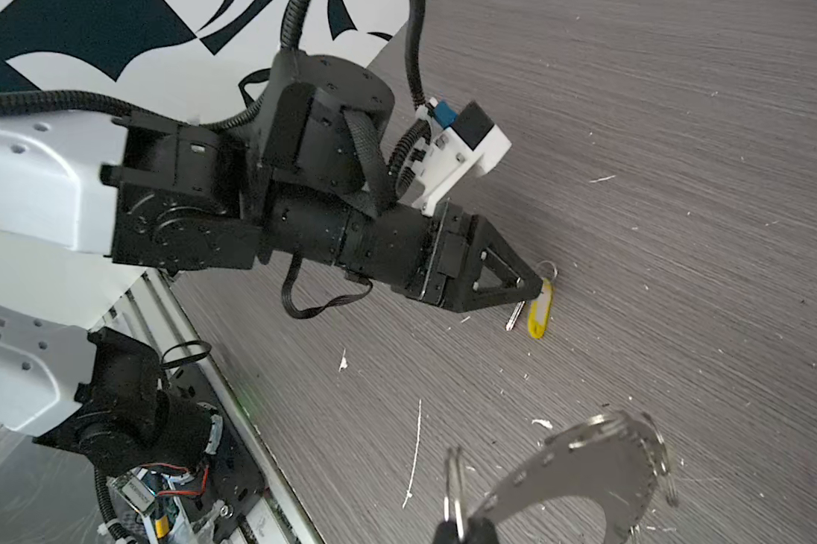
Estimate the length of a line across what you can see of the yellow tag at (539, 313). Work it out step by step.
Real size ≈ 4.7 cm
Edges: (535, 338), (545, 279)
Size in the image = sqrt((545 - 535)^2 + (338 - 279)^2) = 60 px
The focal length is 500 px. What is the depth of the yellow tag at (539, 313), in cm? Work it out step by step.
Depth = focal length * real size / size in the image = 500 * 4.7 / 60 = 39.2 cm
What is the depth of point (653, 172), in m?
0.442
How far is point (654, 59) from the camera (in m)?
0.510
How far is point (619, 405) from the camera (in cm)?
35.7
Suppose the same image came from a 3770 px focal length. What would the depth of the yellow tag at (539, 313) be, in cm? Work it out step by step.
Depth = focal length * real size / size in the image = 3770 * 4.7 / 60 = 295.3 cm
